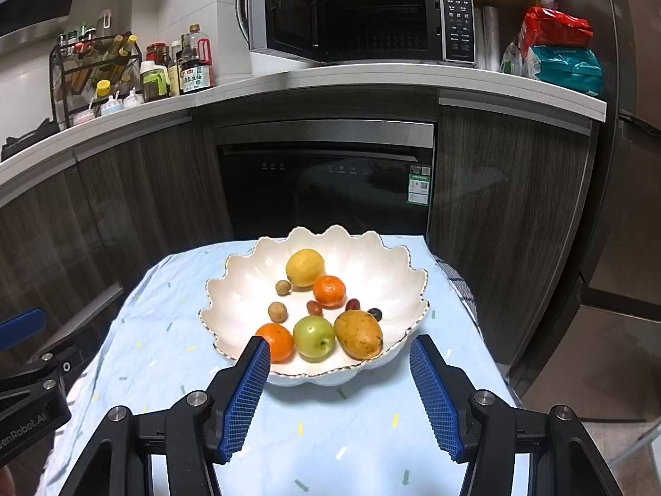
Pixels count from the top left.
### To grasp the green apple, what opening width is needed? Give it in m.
0.047

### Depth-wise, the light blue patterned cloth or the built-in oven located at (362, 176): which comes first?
light blue patterned cloth

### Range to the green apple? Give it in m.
0.309

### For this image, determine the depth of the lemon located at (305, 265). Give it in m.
0.410

